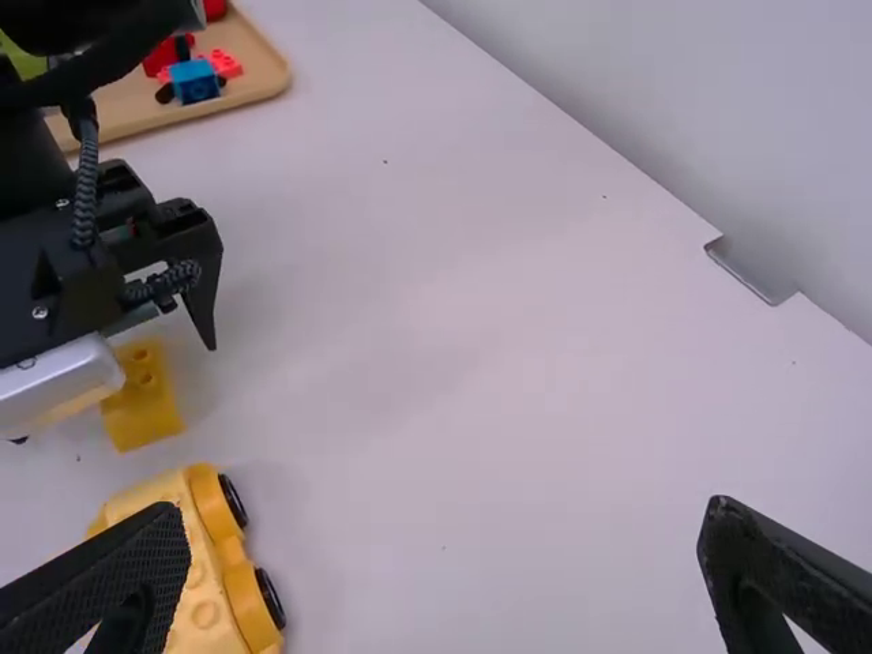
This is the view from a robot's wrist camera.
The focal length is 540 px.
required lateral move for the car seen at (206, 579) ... Left
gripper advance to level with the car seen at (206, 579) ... 7 cm
